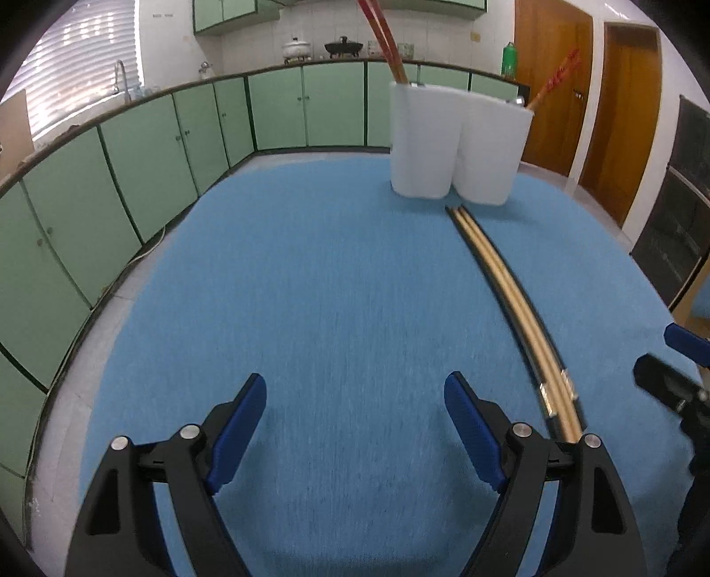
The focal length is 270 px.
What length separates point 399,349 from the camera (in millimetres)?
147

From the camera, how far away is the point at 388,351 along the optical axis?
14.6cm

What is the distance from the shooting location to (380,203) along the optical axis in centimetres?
25.7

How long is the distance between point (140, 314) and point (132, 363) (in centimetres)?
4.7

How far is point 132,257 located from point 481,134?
4.759 feet

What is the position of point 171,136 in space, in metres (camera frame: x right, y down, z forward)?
(-0.976, -0.881, 1.003)

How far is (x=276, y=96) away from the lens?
159.5 centimetres

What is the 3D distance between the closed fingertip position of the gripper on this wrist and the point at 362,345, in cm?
2.2

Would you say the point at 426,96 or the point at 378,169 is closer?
the point at 426,96

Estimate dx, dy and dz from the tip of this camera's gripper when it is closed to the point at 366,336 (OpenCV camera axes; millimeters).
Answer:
(7, -15, 22)

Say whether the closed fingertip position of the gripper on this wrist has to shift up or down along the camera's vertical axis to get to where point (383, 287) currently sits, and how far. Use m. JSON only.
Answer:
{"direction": "up", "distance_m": 0.044}

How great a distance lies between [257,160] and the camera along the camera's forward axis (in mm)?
1895

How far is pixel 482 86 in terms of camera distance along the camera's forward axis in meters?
1.300

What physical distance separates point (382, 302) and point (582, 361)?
0.147 metres

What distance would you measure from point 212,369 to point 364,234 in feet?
0.505

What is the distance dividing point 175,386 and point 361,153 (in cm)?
211.4

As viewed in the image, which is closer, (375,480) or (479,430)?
(479,430)

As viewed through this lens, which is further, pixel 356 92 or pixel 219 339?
pixel 356 92

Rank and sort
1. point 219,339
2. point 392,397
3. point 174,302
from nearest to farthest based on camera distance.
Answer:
point 392,397
point 219,339
point 174,302

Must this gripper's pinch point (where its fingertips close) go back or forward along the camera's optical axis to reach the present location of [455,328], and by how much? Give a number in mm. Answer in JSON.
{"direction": "forward", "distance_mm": 25}

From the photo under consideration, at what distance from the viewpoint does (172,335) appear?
151 millimetres

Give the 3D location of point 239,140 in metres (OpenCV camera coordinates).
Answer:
(-0.886, -1.241, 1.693)

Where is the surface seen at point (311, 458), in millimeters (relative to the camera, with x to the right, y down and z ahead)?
(-20, 71, 108)

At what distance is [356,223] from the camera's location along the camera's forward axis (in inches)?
9.09

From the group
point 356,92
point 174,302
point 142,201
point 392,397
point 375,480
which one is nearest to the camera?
point 375,480

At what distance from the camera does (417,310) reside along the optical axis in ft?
0.543

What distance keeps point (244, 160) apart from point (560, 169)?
3.090 meters
